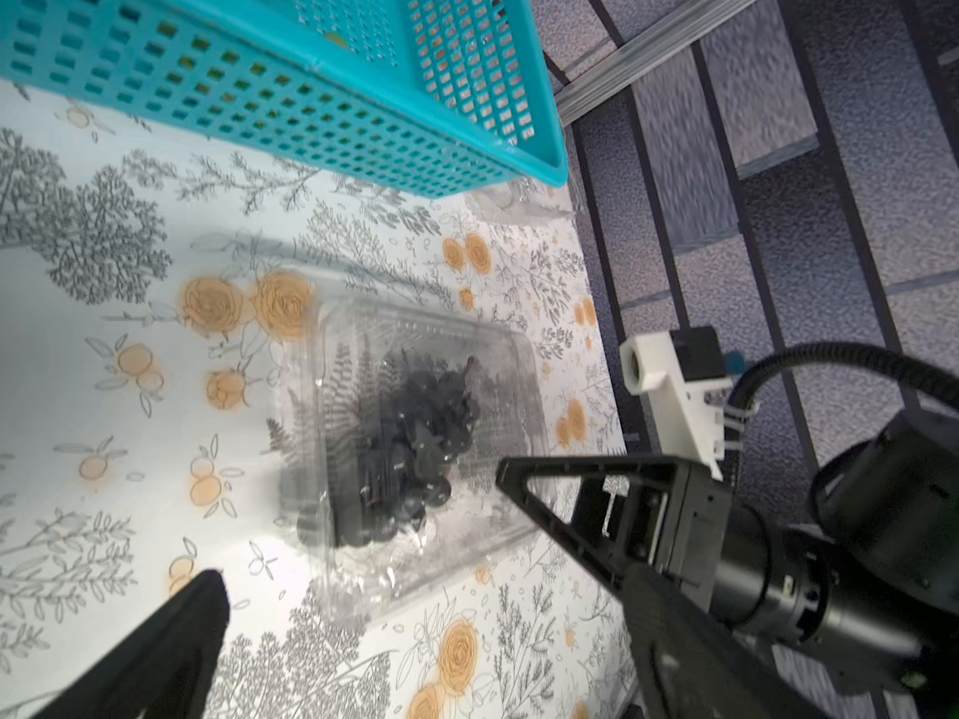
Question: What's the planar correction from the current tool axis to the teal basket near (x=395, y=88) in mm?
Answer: left by 10 mm / up by 103 mm

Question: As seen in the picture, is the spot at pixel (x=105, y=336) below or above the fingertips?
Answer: above

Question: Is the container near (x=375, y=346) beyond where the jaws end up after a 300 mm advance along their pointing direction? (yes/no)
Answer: no

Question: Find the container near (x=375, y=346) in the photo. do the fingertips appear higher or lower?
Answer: lower

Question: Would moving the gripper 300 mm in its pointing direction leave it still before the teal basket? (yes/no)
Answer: no

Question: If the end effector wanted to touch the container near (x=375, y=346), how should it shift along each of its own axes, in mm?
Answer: left by 29 mm / down by 32 mm / forward by 184 mm

